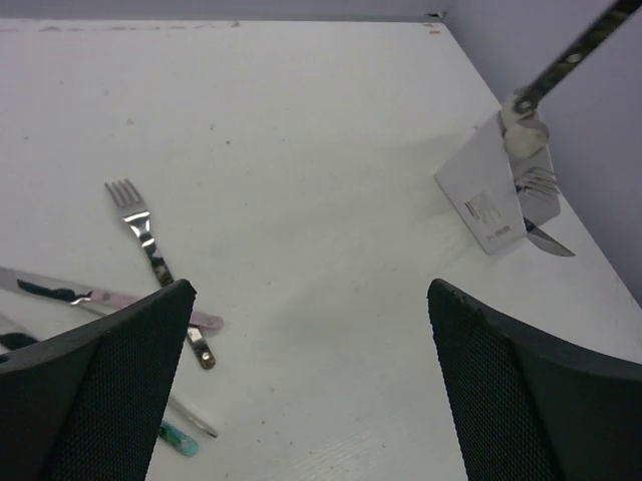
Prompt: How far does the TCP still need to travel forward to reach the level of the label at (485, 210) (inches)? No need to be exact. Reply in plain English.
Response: Estimated 12 in.

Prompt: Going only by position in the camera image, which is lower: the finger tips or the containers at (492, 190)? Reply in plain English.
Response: The finger tips are lower in the camera image.

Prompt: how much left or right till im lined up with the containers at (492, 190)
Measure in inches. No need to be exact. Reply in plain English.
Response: Looks like 9 in to the right.

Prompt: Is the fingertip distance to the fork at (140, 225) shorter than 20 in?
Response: Yes

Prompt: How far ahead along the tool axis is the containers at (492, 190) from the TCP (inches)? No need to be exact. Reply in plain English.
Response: Around 12 in forward.

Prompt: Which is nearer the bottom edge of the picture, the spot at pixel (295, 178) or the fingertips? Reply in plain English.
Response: The fingertips are closer to the bottom edge than the spot at pixel (295, 178).

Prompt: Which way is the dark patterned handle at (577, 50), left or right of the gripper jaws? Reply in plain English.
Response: Right, I think.

